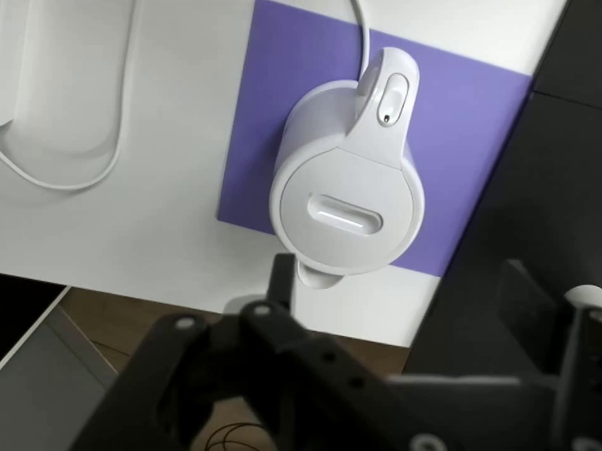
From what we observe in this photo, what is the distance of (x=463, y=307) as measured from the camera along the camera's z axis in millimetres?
607

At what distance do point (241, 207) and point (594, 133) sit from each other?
1.320 feet

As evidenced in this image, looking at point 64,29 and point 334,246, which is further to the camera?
point 64,29

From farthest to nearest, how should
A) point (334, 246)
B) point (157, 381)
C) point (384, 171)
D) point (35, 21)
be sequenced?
point (35, 21) > point (334, 246) > point (384, 171) > point (157, 381)

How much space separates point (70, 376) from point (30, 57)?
1321mm

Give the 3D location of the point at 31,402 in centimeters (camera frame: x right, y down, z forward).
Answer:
(-79.4, 52.3, 138.2)

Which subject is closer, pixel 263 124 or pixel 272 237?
pixel 263 124

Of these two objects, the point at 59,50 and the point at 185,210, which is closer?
the point at 59,50

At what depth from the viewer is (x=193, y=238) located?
0.594m

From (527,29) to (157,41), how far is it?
0.373m

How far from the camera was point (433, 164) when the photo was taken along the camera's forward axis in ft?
1.706

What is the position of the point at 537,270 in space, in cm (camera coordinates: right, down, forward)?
(29.7, 5.6, 56.9)

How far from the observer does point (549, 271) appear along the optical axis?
22.40 inches

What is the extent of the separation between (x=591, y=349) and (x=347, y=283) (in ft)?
1.697

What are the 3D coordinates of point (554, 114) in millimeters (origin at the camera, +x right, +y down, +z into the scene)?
(268, -118, 478)

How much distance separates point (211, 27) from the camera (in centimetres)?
47.1

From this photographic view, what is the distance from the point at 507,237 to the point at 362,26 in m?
0.301

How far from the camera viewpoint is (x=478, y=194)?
21.01 inches

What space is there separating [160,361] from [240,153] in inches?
17.68

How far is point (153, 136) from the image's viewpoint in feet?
1.746

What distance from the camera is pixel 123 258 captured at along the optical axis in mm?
618

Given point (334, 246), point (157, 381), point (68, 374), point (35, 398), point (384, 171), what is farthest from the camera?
point (68, 374)

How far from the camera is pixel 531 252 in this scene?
0.559 meters
